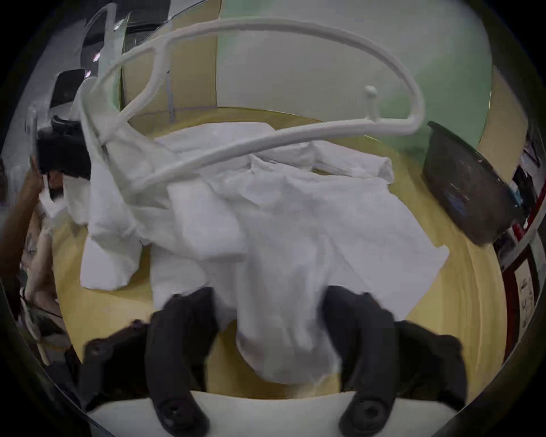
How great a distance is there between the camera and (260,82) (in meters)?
0.488

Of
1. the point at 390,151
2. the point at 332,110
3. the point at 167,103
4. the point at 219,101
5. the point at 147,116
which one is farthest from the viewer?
the point at 147,116

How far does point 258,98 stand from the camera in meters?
0.542

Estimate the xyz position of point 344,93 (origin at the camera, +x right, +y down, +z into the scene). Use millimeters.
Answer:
(243, -424, 405)

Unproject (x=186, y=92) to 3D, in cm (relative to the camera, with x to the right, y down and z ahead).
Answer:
(-46.9, -69.0, 62.2)

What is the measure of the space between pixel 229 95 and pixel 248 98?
0.338 ft

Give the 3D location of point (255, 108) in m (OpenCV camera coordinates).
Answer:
(-0.072, -0.464, 0.578)

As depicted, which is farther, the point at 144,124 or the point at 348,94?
the point at 144,124

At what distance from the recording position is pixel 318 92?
0.442m

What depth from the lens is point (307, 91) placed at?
0.454 m

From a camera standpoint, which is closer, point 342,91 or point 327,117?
point 342,91

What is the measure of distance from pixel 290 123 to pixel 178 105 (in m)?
0.777

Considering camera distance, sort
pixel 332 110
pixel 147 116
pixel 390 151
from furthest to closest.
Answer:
1. pixel 147 116
2. pixel 332 110
3. pixel 390 151

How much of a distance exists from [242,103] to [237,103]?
0.102ft

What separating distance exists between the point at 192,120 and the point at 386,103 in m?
0.674

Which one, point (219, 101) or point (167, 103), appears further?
point (167, 103)

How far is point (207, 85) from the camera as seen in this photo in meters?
0.563

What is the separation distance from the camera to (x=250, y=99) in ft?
1.818

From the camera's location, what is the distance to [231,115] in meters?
0.495

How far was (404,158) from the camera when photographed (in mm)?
365

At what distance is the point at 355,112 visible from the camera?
17.00 inches

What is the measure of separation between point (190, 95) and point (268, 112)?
50.7cm

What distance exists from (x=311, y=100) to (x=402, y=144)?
36.4 centimetres
